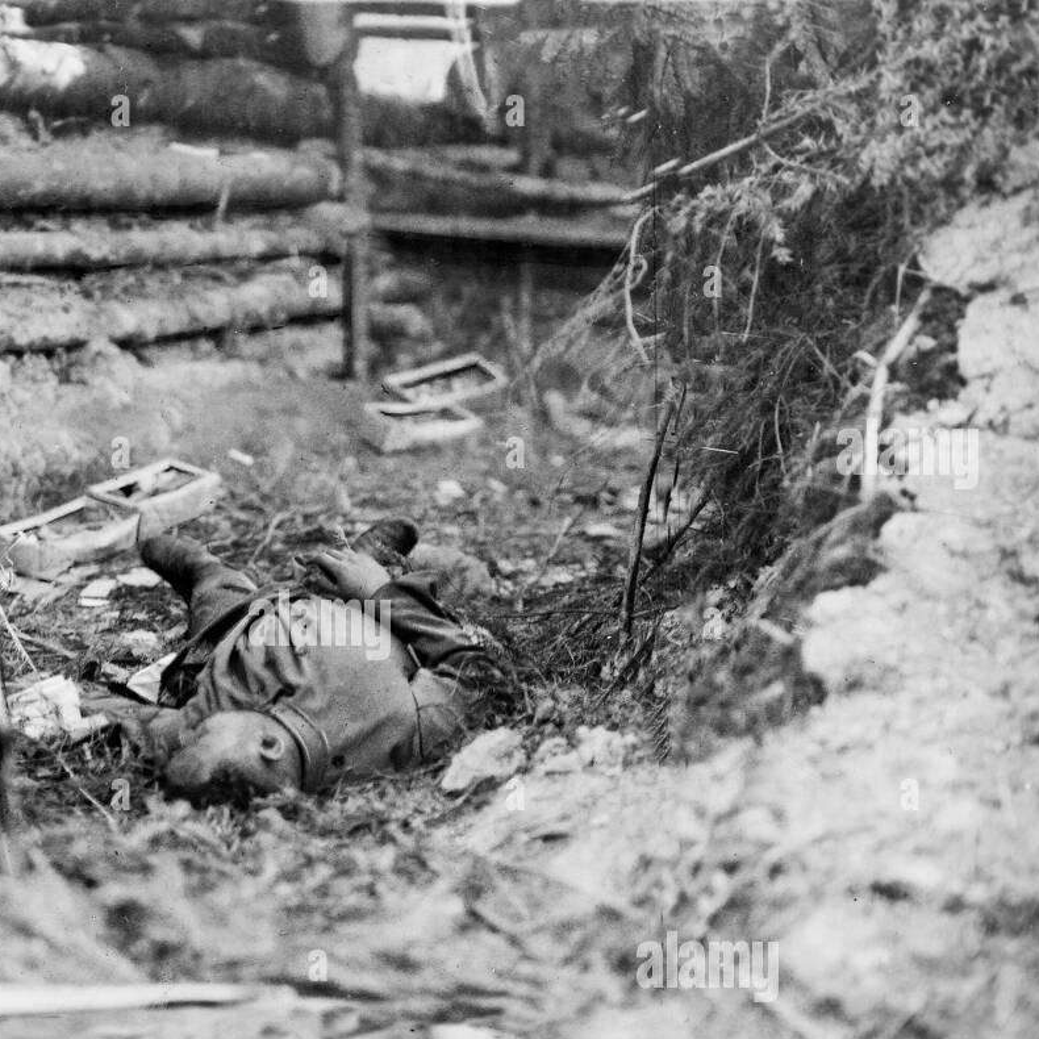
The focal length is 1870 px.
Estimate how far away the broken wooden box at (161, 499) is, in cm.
521.9
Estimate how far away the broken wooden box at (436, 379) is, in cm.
594.5
